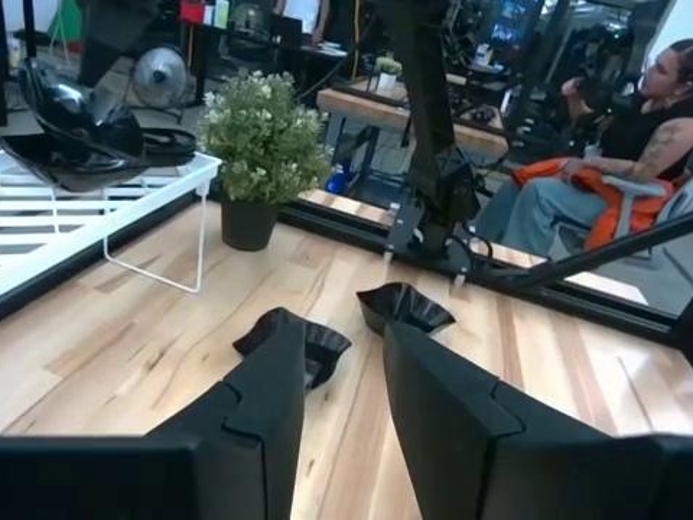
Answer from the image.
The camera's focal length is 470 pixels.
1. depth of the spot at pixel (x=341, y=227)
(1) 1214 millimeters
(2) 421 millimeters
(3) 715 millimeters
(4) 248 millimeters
3
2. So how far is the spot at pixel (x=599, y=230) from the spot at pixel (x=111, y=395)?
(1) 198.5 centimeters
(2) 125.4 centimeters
1
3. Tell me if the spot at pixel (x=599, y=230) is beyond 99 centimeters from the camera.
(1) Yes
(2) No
1
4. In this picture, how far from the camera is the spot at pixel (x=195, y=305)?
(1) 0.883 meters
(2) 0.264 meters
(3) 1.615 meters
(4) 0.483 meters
4
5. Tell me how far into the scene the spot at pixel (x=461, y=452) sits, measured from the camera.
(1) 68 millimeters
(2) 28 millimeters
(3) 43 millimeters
1
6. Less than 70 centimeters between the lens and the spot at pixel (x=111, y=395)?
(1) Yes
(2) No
1
